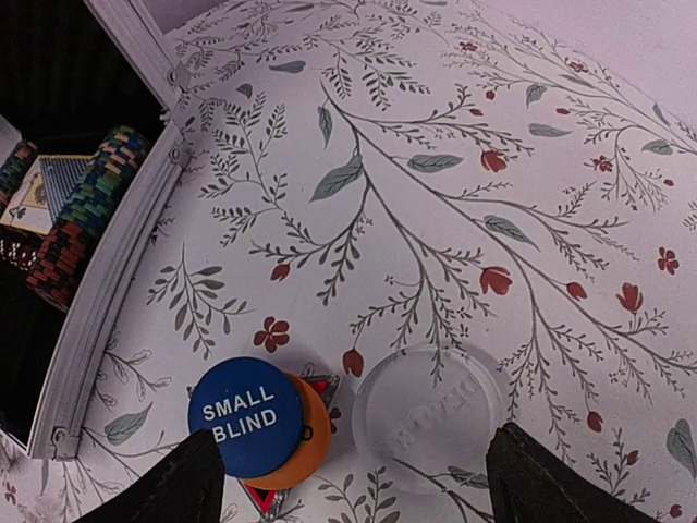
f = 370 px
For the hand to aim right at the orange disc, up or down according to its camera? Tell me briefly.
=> Down, in its own frame.
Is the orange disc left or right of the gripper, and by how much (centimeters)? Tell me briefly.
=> Maybe 1.9 cm left.
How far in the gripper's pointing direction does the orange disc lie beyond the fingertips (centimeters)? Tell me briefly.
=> 1.8 cm from the fingertips.
